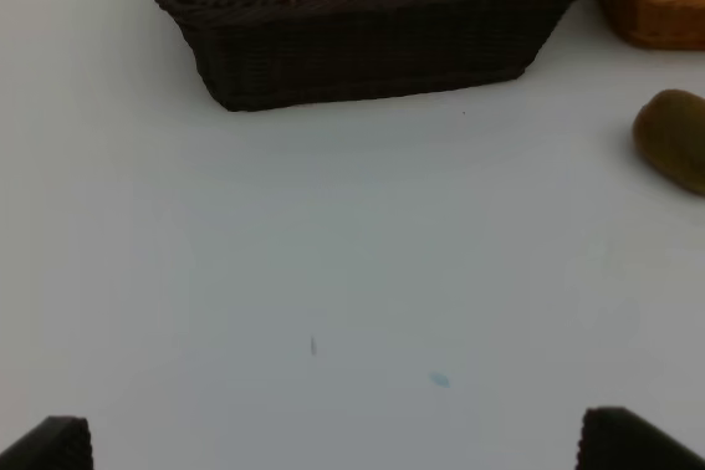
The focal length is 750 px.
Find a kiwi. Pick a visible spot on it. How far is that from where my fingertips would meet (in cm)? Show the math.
Where the fingertips would meet: at (334, 437), depth: about 12.4 cm
Kiwi: at (674, 136), depth: about 49.8 cm
Forward = object depth - fingertip depth = 49.8 - 12.4 = 37.4 cm
Right of the fingertips: about 23.2 cm
Down from the fingertips: about -10.7 cm
Total distance = sqrt(forward^2 + right^2 + down^2) = sqrt(37.4^2 + 23.2^2 + (-10.7)^2) = 45.3 cm
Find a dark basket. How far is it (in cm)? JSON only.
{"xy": [369, 50], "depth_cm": 51.0}
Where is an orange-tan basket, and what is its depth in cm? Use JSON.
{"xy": [657, 19], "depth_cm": 56.2}
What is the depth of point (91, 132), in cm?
52.5
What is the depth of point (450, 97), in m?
0.565
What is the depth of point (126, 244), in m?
0.467
